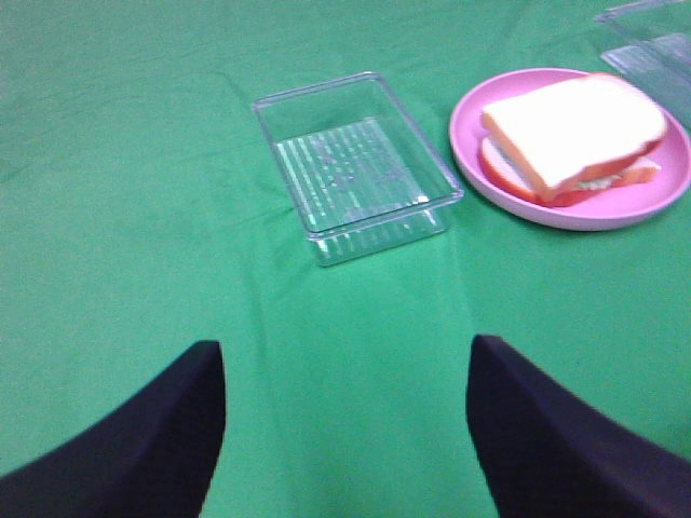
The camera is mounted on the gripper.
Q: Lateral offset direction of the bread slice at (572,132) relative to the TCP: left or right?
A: right
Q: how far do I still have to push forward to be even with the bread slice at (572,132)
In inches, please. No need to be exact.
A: about 14 inches
